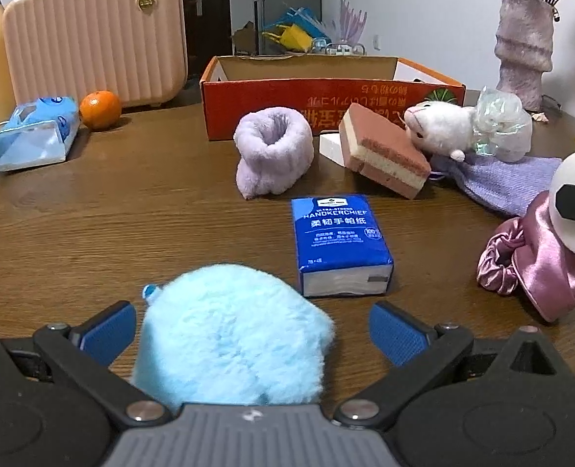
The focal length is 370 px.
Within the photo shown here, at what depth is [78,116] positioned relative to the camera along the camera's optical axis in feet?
1.444

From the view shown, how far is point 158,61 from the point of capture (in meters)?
0.488

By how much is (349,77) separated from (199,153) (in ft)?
1.144

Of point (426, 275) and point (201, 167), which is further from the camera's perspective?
point (201, 167)

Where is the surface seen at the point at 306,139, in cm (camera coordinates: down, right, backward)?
(-7.8, 1.6, -30.1)

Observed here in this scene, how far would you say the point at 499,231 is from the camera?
20.3 cm

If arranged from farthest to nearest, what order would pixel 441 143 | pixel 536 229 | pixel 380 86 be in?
pixel 380 86 → pixel 441 143 → pixel 536 229

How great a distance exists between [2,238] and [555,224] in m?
0.407

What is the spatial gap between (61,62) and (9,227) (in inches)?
13.29

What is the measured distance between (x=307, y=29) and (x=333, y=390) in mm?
2704

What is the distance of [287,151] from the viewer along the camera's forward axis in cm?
27.8

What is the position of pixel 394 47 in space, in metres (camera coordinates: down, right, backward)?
(-0.916, 0.555, -1.609)

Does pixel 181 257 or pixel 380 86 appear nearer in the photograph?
pixel 181 257

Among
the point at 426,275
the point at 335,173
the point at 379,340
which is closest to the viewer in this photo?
the point at 379,340

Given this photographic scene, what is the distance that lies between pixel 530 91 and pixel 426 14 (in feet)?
2.959

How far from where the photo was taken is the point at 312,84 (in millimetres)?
382

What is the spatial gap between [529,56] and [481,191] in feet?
1.681

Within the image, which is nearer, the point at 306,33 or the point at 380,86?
the point at 380,86

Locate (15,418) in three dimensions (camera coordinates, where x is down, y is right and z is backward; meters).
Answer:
(0.034, -0.047, -0.046)

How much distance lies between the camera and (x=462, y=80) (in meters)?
1.135

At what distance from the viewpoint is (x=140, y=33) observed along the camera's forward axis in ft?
1.502

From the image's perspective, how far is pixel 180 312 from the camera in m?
0.150

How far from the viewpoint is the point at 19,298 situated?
196 mm
